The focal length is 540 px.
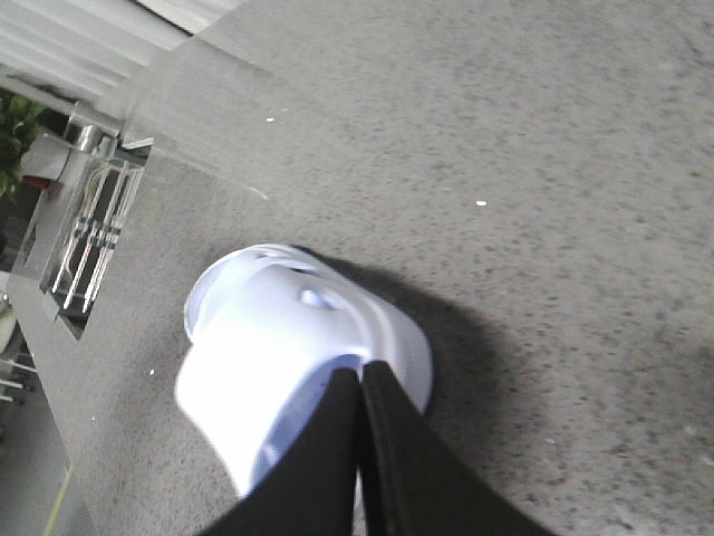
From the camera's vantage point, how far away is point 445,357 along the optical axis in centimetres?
27.4

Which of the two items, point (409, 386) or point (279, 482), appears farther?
point (409, 386)

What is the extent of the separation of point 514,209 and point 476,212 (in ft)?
0.078

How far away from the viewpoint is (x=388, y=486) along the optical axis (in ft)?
0.233

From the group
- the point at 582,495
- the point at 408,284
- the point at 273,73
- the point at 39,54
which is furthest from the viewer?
the point at 39,54

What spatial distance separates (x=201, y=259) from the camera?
0.570m

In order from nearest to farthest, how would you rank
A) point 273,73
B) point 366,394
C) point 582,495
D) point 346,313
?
point 366,394
point 582,495
point 346,313
point 273,73

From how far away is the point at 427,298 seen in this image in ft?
0.973

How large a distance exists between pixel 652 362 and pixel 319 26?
1.443 feet

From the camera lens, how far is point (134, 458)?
0.534 metres

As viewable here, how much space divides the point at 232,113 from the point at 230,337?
44.8cm

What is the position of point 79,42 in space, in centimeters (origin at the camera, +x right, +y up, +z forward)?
(-57.8, 43.8, 113.2)

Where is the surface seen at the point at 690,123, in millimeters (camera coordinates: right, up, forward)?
(129, 52, 217)

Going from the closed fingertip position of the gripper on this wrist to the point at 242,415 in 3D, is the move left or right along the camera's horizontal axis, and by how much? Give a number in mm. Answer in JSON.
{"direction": "left", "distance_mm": 51}

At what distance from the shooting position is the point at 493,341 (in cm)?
25.5

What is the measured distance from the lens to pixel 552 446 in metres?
0.218

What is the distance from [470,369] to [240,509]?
0.205m

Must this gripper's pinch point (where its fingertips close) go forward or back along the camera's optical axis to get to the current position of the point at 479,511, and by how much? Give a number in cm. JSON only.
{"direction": "back", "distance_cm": 5.3}

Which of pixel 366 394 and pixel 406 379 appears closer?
pixel 366 394

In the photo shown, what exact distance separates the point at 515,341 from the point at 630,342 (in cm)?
5.1

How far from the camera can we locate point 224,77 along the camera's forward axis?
0.709m

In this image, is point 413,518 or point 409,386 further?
point 409,386

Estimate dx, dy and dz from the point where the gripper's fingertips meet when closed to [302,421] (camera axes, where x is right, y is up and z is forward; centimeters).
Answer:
(-2.4, -3.3, 10.0)

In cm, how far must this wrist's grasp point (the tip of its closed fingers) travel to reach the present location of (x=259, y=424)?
12.0

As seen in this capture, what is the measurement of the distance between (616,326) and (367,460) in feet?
0.510

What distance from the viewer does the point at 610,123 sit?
0.802 ft

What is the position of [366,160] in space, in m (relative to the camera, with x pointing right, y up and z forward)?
(0.004, 0.068, 0.388)
